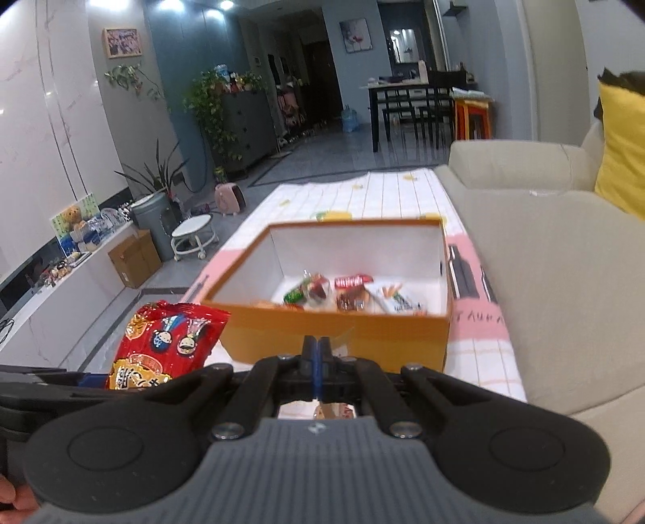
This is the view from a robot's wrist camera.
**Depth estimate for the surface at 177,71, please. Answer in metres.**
2.24

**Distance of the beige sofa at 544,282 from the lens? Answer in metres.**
0.42

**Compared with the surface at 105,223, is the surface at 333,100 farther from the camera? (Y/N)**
Y

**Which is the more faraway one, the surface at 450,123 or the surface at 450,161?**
surface at 450,123

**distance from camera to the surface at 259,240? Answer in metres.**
0.49

